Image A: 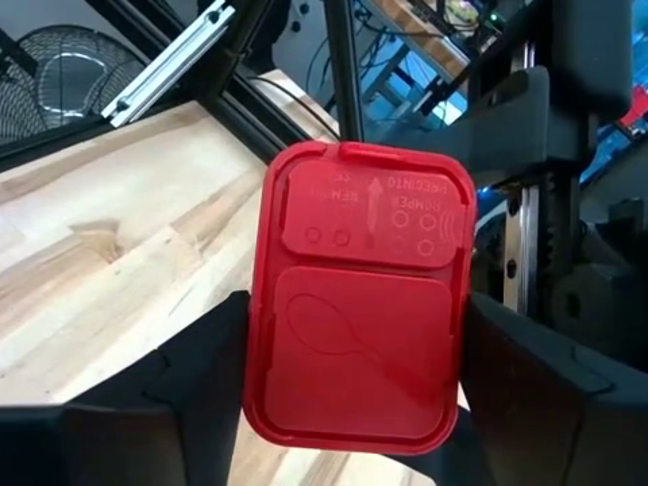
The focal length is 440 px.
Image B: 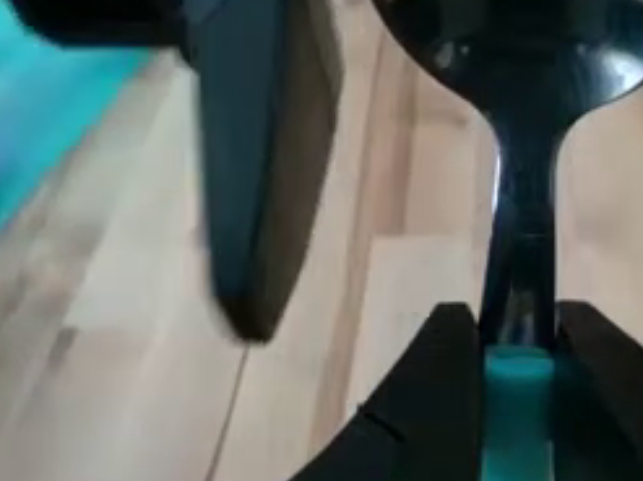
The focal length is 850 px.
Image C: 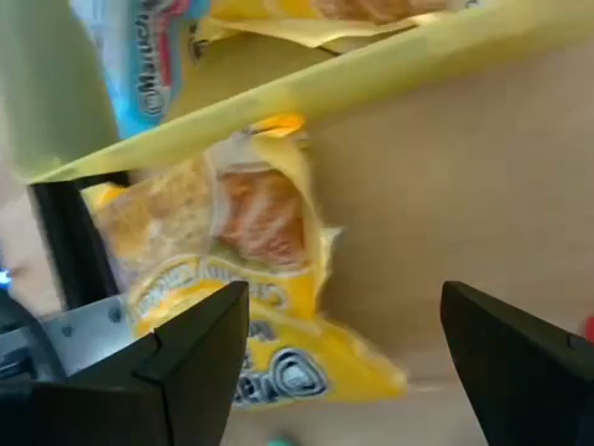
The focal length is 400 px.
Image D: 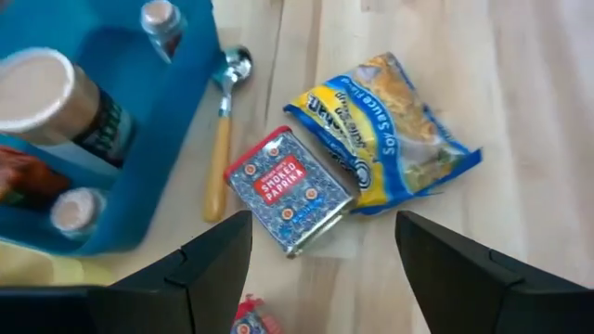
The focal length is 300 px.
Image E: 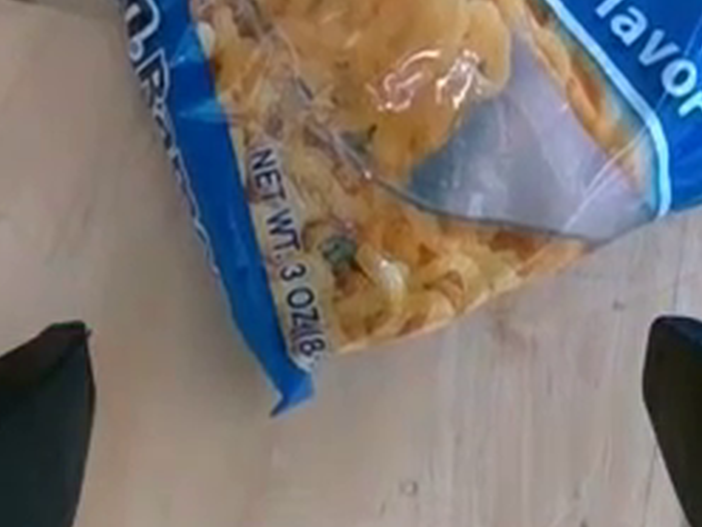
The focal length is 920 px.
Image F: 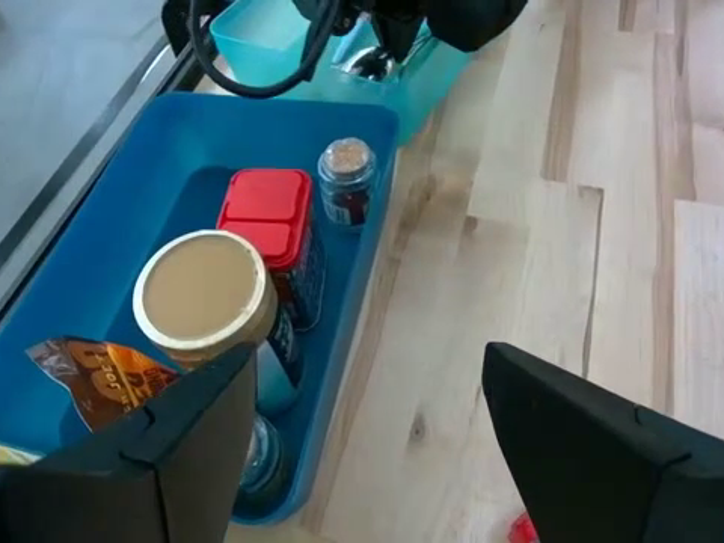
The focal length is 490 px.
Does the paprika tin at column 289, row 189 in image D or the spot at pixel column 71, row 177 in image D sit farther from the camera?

the spot at pixel column 71, row 177 in image D

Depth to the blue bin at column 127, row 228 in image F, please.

33.7 centimetres

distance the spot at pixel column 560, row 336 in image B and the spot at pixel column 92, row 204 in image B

36.8 centimetres

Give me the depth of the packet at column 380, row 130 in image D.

24.4 centimetres

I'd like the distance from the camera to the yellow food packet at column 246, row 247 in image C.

13.7 centimetres

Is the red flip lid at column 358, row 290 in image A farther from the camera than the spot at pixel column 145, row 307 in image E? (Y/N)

N

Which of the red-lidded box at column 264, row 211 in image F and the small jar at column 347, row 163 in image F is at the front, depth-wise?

the red-lidded box

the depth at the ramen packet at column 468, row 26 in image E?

11.6 centimetres

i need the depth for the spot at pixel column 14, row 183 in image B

43.6 centimetres

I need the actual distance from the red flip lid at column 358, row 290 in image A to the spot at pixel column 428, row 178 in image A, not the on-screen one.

2.9 centimetres

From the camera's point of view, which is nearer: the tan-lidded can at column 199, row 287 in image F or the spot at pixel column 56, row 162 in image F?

the tan-lidded can at column 199, row 287 in image F

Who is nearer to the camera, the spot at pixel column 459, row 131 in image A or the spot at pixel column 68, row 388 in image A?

the spot at pixel column 459, row 131 in image A

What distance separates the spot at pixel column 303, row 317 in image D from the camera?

23.0 centimetres

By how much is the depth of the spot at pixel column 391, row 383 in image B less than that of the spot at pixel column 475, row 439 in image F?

19.0 centimetres

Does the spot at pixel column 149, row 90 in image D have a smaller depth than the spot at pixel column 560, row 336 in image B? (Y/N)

N

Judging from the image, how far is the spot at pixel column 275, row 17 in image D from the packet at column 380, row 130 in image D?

19.5 centimetres

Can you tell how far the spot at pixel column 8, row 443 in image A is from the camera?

3.5 centimetres

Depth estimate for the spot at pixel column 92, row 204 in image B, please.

43.2 centimetres

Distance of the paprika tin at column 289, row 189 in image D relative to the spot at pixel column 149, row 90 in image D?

20.4 centimetres

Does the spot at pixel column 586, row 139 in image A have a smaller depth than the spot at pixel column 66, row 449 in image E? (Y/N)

N

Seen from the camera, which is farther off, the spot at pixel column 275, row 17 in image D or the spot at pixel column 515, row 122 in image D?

the spot at pixel column 275, row 17 in image D

